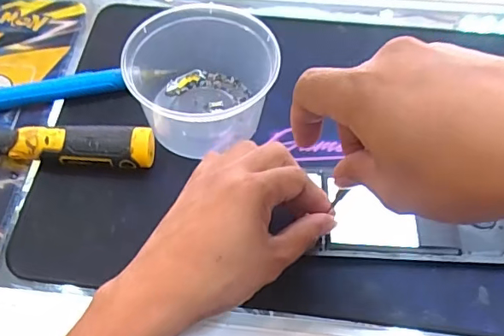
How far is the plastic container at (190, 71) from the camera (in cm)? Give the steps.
Endpoints: (120, 71), (280, 71)
Physical size ~ 13.0 cm
Size in pixels = 280 - 120 = 160 px
Focal length ~ 500 px
Depth = focal length * physical size / size in pixels = 500 * 13.0 / 160 = 40.6 cm
